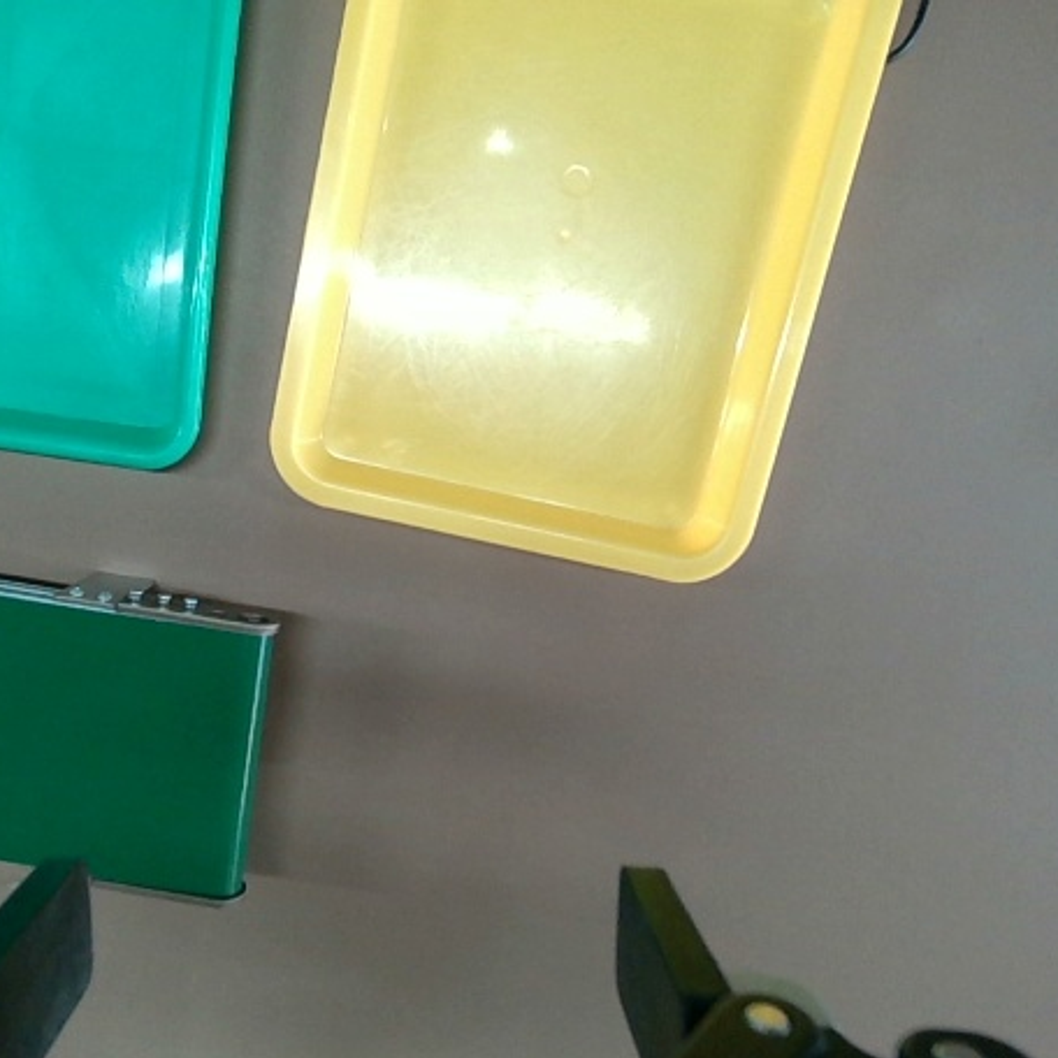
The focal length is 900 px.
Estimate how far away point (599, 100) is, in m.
0.469
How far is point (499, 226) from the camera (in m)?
0.482
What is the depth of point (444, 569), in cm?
51.8
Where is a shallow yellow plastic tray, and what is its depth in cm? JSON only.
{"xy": [578, 198], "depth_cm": 47.8}
